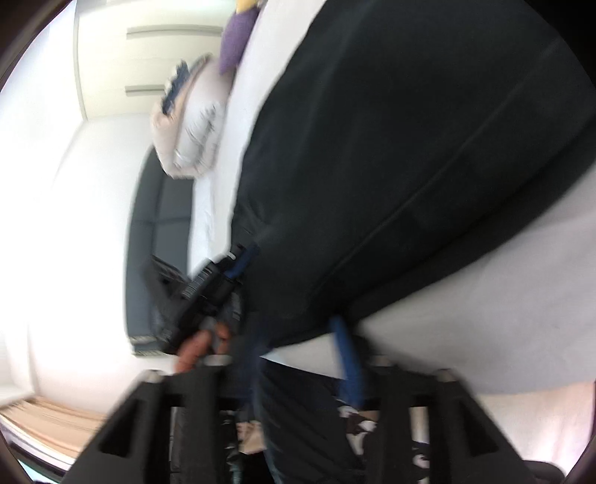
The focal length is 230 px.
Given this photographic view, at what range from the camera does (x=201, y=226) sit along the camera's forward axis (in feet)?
4.289

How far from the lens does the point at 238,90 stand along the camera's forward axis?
64.9cm

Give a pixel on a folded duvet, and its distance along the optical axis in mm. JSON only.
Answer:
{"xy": [190, 123], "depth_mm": 908}

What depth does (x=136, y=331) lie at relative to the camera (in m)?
1.200

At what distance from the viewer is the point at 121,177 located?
1.639 m

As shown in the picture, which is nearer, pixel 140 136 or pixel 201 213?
pixel 201 213

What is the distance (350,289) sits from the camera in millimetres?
114

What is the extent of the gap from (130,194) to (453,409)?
2.323 m

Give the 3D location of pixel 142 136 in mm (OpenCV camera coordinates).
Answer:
(-1796, -1381, 1897)

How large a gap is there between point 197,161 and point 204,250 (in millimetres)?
558

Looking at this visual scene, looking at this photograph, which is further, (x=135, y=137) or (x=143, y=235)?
(x=135, y=137)

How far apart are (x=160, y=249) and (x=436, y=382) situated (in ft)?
5.886

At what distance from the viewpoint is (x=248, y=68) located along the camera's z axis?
0.526 metres

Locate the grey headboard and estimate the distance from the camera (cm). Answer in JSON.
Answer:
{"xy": [156, 231], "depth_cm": 152.5}

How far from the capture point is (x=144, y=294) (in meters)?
1.324

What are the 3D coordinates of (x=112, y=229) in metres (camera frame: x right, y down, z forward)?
(-1.569, -0.233, 1.441)

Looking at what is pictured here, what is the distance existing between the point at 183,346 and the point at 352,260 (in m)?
0.217

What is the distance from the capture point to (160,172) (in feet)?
5.595

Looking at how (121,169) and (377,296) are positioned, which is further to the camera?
(121,169)
